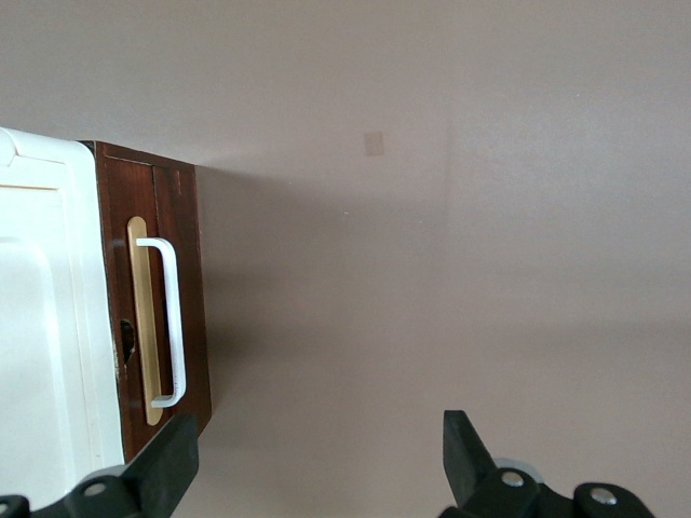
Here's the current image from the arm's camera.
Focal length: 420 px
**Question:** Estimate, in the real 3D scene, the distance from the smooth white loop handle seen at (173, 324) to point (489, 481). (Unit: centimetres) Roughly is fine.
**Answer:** Just about 40 centimetres.

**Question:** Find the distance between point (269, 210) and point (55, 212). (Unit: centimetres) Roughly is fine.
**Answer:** They're about 26 centimetres apart.

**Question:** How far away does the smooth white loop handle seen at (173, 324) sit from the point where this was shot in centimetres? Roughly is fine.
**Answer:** Close to 44 centimetres.

